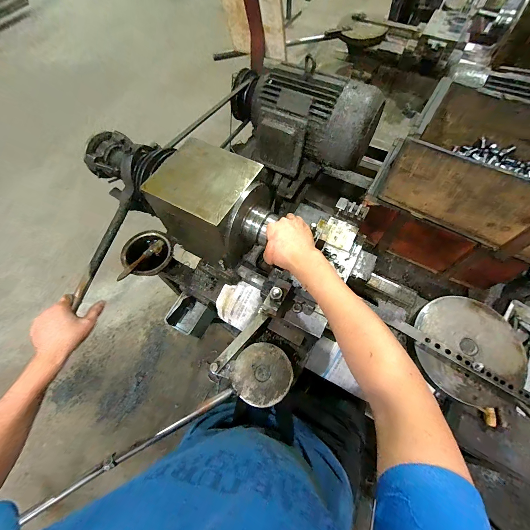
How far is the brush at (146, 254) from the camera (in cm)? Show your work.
Edges: (118, 281), (161, 240)
Real size across the view ≈ 15.4 cm
Size in the image = √((161 − 118)² + (281 − 240)²) = 59 px
Focal length ≈ 260 px
Distance = focal length × real size ÷ size in the image = 260 × 15.4 ÷ 59 = 67.9 cm
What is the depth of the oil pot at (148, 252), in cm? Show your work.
Edges: (120, 255), (173, 255)
Real size across the view ≈ 14.5 cm
Size in the image = 173 − 120 = 53 px
Distance = focal length × real size ÷ size in the image = 260 × 14.5 ÷ 53 = 71.1 cm
